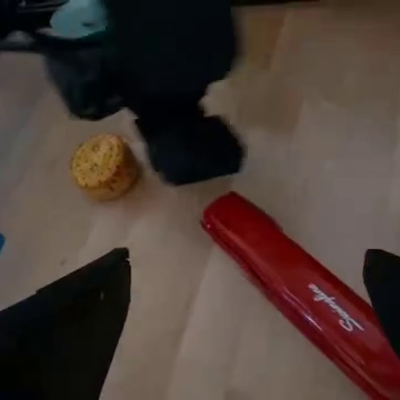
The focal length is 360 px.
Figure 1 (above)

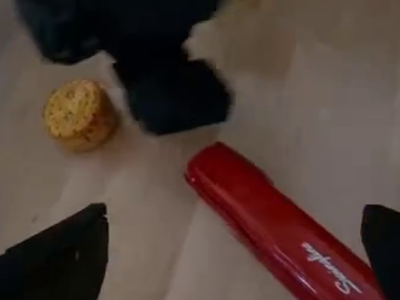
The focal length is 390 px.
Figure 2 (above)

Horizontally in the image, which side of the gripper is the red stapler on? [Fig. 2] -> right
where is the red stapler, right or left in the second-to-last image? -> right
